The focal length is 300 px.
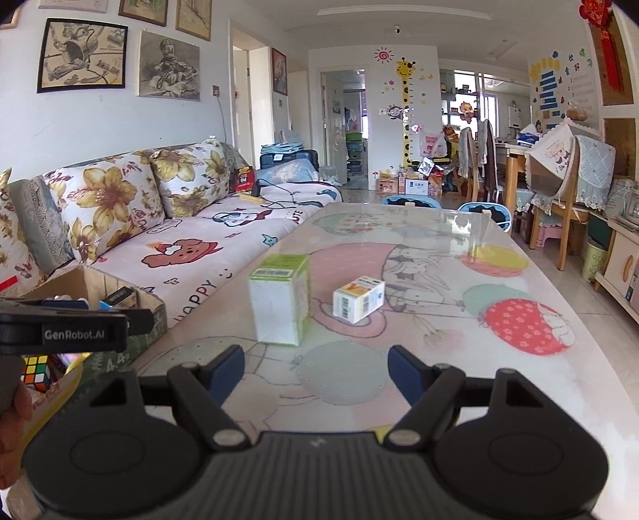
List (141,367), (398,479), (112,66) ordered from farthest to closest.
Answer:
(112,66) → (141,367) → (398,479)

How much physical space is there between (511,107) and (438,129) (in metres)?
1.87

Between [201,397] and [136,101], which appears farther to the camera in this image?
[136,101]

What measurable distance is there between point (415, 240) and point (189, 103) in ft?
5.35

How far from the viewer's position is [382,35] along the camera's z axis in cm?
265.7

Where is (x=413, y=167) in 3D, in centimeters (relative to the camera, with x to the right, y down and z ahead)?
(126.3, -150.7, 363.4)

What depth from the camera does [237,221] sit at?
1120mm

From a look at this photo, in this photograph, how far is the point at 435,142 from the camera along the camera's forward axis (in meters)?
3.41

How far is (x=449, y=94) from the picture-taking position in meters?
3.55

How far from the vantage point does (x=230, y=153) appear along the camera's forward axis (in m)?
1.62

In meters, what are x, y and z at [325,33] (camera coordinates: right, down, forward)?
(0.085, -2.940, 2.649)

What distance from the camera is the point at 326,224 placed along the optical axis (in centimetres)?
73.6

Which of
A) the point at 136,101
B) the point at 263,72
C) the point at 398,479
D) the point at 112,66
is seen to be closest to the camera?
the point at 398,479

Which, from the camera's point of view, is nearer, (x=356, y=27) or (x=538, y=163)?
(x=538, y=163)

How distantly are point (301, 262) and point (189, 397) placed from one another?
237mm

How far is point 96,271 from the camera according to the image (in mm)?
346

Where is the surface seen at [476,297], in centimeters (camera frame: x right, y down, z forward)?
(22.0, 2.2, 37.5)

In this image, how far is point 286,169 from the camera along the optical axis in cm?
172.3

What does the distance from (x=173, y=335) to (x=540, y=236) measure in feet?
7.26

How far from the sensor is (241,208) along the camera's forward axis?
1329 mm

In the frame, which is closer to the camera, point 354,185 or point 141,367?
point 141,367

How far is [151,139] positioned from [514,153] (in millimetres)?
2158

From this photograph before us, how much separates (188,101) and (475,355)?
1.89 meters
